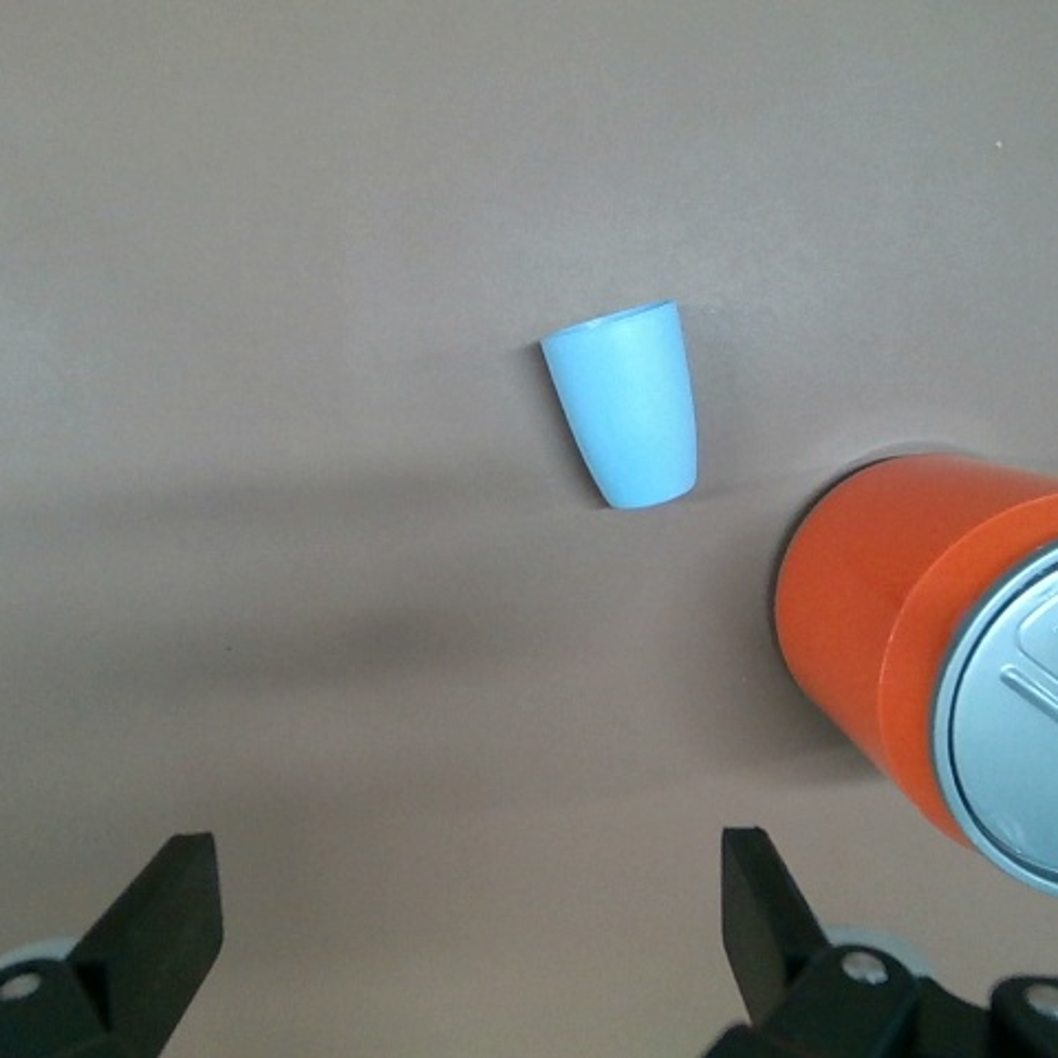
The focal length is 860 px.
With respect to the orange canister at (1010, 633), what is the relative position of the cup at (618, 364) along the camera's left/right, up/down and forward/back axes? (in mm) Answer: left: 146; up: 131; forward: 116
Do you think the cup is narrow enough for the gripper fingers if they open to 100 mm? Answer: yes
